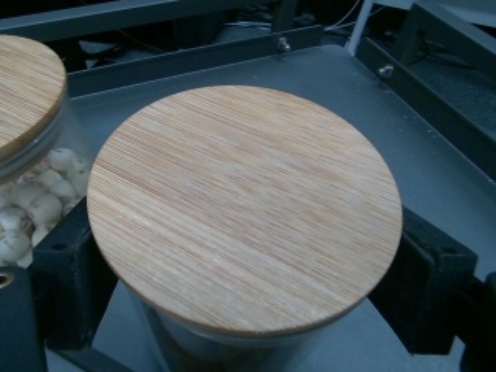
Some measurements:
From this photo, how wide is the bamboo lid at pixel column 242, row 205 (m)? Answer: 0.062 metres
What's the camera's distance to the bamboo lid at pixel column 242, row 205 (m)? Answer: 0.067 metres
